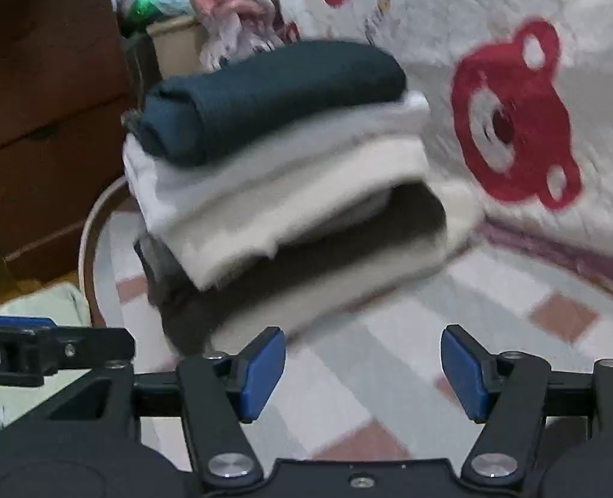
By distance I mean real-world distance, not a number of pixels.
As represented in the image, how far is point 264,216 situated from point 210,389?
0.328 meters

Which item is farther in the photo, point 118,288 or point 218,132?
point 118,288

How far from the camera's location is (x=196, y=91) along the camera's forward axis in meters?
0.369

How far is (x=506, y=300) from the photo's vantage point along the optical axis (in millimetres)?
474

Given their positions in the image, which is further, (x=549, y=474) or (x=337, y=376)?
(x=337, y=376)

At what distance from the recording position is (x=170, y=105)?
38.8 centimetres

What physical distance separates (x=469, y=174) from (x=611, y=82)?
0.294 meters

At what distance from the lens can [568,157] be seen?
44.8 cm

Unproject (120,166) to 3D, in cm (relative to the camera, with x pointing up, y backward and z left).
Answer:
(14.7, -75.4, 34.6)

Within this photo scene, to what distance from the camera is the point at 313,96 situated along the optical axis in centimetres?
39.9

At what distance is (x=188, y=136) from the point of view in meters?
0.366

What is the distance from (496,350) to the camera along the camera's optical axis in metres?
0.413

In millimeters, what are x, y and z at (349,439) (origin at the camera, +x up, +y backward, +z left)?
(-170, -370, -35)

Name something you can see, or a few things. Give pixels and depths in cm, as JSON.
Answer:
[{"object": "wooden drawer chest", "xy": [30, 108], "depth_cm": 62.4}, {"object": "plush rabbit", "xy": [227, 12], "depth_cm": 78.8}]

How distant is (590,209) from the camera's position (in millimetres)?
437

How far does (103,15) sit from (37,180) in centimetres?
30.5

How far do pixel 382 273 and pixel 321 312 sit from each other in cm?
8.6

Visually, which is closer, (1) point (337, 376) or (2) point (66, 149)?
(1) point (337, 376)
